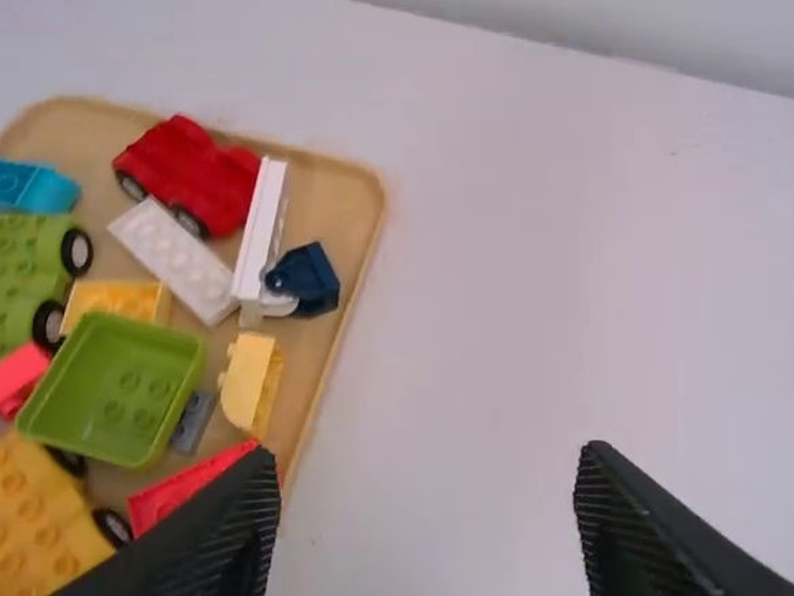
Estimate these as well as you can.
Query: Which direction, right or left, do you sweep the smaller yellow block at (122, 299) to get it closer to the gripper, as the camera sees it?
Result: right
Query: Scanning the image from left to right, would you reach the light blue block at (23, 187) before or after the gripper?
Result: before
